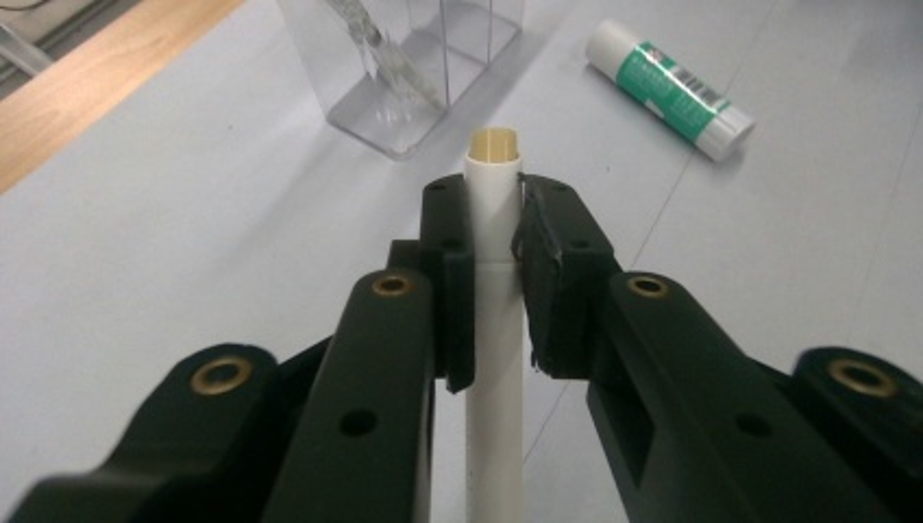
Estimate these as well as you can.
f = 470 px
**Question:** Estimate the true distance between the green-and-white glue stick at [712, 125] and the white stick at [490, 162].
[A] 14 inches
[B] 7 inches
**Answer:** [B]

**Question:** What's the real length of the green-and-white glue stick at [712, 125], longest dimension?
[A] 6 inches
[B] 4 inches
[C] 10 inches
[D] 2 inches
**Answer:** [B]

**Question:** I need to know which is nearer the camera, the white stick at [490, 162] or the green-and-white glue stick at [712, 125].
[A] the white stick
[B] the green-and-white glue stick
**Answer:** [A]

